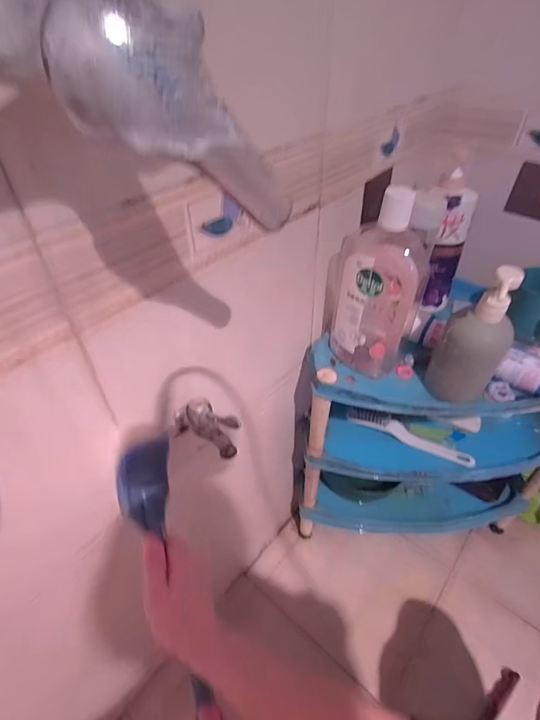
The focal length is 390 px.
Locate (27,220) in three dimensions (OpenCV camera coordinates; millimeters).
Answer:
(-154, -89, 251)

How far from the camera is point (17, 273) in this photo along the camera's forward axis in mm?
261

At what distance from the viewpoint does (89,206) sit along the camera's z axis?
0.28 metres

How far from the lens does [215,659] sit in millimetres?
738

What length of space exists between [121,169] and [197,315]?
0.16m

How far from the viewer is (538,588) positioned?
79.1cm

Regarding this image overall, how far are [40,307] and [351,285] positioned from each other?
368 mm

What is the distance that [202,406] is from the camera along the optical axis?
16.83 inches

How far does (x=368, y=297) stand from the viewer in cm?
50.9

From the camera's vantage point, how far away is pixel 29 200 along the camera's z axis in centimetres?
24.7

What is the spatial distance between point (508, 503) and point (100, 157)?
3.059ft

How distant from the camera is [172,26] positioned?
145 millimetres

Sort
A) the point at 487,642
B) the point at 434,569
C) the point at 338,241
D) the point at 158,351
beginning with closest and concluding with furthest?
the point at 158,351 < the point at 338,241 < the point at 487,642 < the point at 434,569

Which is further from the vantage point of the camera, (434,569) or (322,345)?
(434,569)

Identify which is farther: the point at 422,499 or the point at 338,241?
the point at 422,499

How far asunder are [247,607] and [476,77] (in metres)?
1.12

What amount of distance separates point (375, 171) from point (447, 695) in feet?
2.90

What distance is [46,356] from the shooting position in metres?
0.30

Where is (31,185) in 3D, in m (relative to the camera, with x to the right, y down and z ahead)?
(-0.148, -0.108, 0.244)

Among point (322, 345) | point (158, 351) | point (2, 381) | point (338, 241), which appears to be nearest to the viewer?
point (2, 381)

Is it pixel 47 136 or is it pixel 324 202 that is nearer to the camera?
pixel 47 136

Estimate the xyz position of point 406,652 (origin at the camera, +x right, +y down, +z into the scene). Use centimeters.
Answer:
(26.0, 55.9, 75.2)

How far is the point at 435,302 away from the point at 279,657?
0.72 metres
